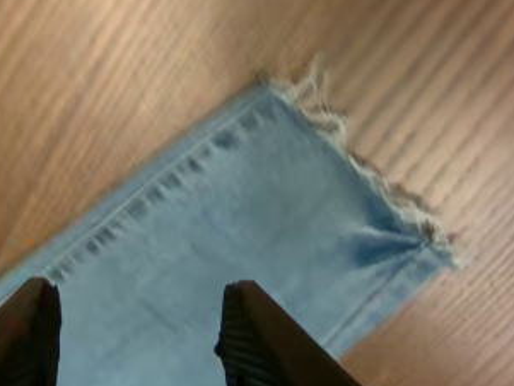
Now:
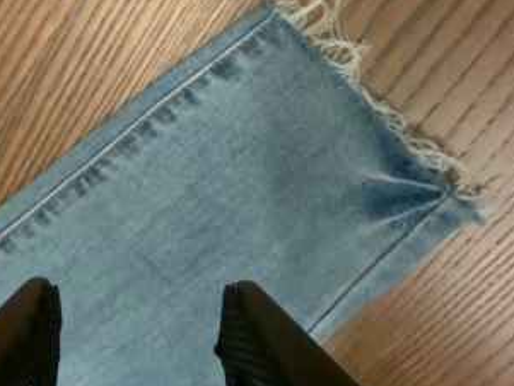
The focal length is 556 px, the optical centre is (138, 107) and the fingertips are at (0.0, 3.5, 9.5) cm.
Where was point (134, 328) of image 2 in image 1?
[143, 372]
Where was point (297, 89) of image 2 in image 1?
[290, 156]
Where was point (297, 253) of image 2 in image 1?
[293, 300]
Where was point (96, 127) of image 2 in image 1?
[105, 192]
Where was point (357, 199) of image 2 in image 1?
[345, 250]
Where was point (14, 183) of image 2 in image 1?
[27, 245]
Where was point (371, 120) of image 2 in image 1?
[357, 182]
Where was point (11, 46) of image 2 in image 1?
[23, 119]
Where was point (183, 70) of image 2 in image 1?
[186, 141]
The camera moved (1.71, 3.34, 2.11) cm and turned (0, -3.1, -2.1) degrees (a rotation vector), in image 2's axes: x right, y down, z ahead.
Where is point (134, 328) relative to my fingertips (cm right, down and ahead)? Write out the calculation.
Same point in image 1: (143, 372)
Lens distortion: small
Without the rotation = (143, 372) rotated by (0, 3.1, 2.1) degrees = (163, 373)
Parallax in y = 373 − 328 = 45 px
Pixels from centre = 373 − 107 = 266 px
Depth = (focal length × move down − pixels from centre × move ahead) / parallax = (556 × 3.34 − 266 × 2.11) / 45 = (1857.04 − 561.26) / 45 = 1295.78 / 45 = 28.8 cm
Right of the camera = (x − centre x) × depth / focal length = (134 − 138) × 28.8 / 556 = -0.2 cm
Down from the camera = (y − centre y) × depth / focal length = (328 − 107) × 28.8 / 556 = 11.4 cm
From the fingertips = (right, down, depth) − fingertips = (-0.2, 11.4, 28.8) − (0.0, 3.5, 9.5) = (-0.2, 7.9, 19.3) cm
If I closed now, would that point be between the fingertips? no
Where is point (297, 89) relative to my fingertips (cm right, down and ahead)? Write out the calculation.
Same point in image 1: (290, 156)
Lens distortion: small
Without the rotation = (290, 156) rotated by (0, 3.1, 2.1) degrees = (321, 163)
Parallax in y = 163 − 89 = 74 px
Pixels from centre = 163 − 107 = 56 px
Depth = (focal length × move down − pixels from centre × move ahead) / parallax = (556 × 3.34 − 56 × 2.11) / 74 = (1857.04 − 118.16) / 74 = 1738.88 / 74 = 23.5 cm
Right of the camera = (x − centre x) × depth / focal length = (297 − 138) × 23.5 / 556 = 6.7 cm
Down from the camera = (y − centre y) × depth / focal length = (89 − 107) × 23.5 / 556 = -0.8 cm
From the fingertips = (right, down, depth) − fingertips = (6.7, -0.8, 23.5) − (0.0, 3.5, 9.5) = (6.7, -4.3, 14.0) cm
If I closed now, would that point be between the fingertips? no
